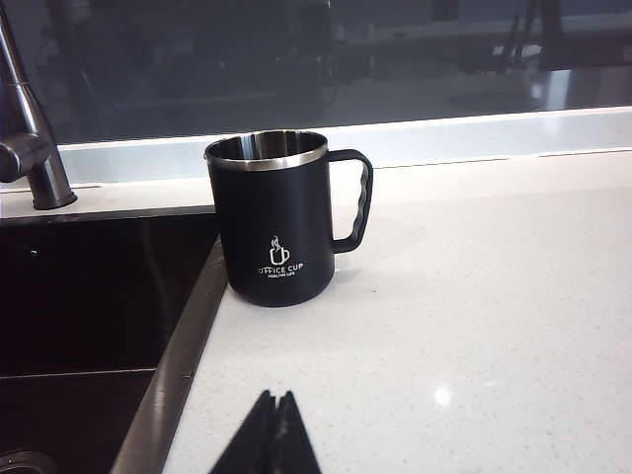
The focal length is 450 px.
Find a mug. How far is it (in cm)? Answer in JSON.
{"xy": [274, 218], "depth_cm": 29.0}
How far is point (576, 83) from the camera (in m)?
0.579
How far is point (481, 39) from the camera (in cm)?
55.4
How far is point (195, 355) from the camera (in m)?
0.278
